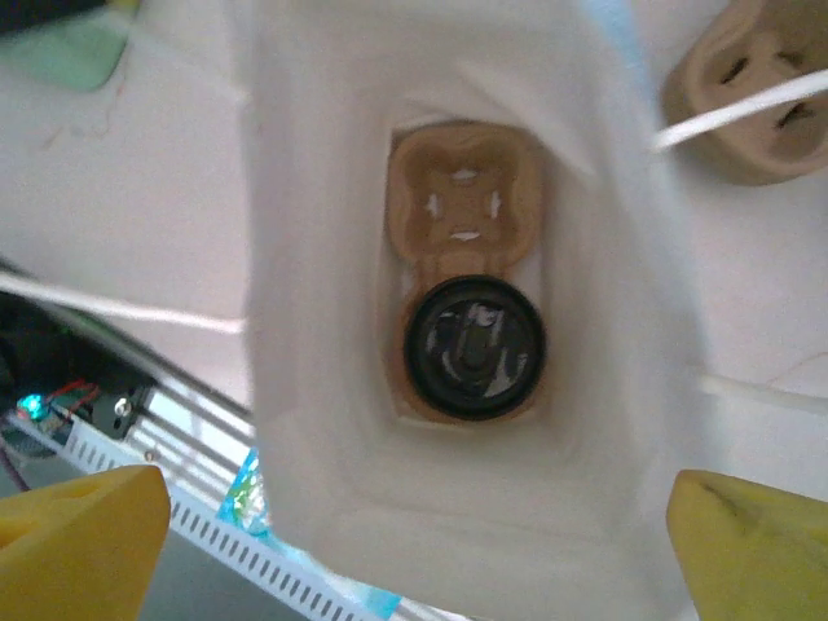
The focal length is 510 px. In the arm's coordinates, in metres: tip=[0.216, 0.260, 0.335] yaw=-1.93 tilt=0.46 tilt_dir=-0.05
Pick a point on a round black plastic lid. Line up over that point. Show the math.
Round black plastic lid: pixel (474, 347)
Spot straight below the gripper: (470, 357)
Offset right in the image ≈ 0.002 m
Offset up in the image ≈ 0.006 m
Image right, in the arm's axes = (cos(yaw), sin(yaw)) = (cos(-1.93), sin(-1.93)) = (-0.352, -0.936)
Image up, in the arm's axes = (-sin(yaw), cos(yaw)) = (0.936, -0.352)
Move = offset right · image right + offset up · image up = 0.002 · (-0.352, -0.936) + 0.006 · (0.936, -0.352) = (0.005, -0.004) m
New position = tip + move = (0.216, 0.260) + (0.005, -0.004) = (0.221, 0.256) m
Distance to move = √(0.005² + (-0.004)²) = 0.006 m
Already lined up (within 0.02 m)? 0.006 < 0.02, so yes
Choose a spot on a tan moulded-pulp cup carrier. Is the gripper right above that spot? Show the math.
Tan moulded-pulp cup carrier: pixel (459, 194)
Spot straight below the gripper: (470, 357)
Offset right in the image ≈ -0.014 m
Offset up in the image ≈ 0.116 m
Image right, in the arm's axes = (cos(yaw), sin(yaw)) = (cos(-1.93), sin(-1.93)) = (-0.352, -0.936)
Image up, in the arm's axes = (-sin(yaw), cos(yaw)) = (0.936, -0.352)
Move = offset right · image right + offset up · image up = -0.014 · (-0.352, -0.936) + 0.116 · (0.936, -0.352) = (0.114, -0.028) m
New position = tip + move = (0.216, 0.260) + (0.114, -0.028) = (0.330, 0.232) m
Distance to move = √(0.114² + (-0.028)²) = 0.117 m
Lined up (within 0.02 m)? 0.117 ≥ 0.02, so no
